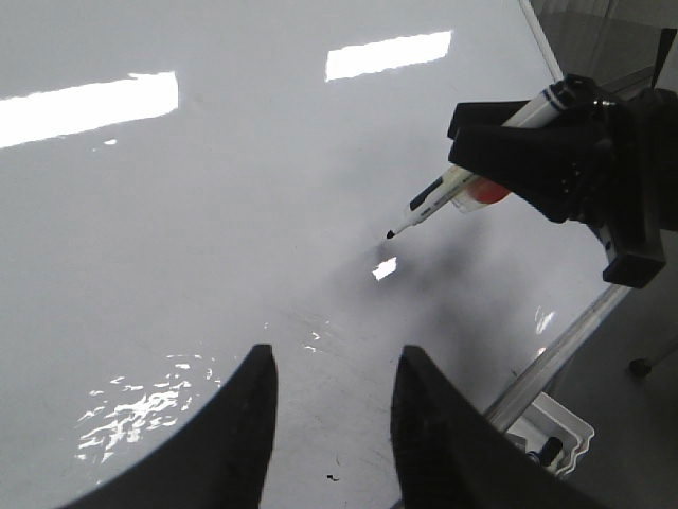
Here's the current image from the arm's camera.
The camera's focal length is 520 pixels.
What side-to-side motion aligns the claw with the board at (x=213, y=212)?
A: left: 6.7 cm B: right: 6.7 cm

A: left: 6.7 cm

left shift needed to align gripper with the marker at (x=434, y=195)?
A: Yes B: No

B: No

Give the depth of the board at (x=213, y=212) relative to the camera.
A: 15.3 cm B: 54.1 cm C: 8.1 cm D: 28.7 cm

D: 28.7 cm

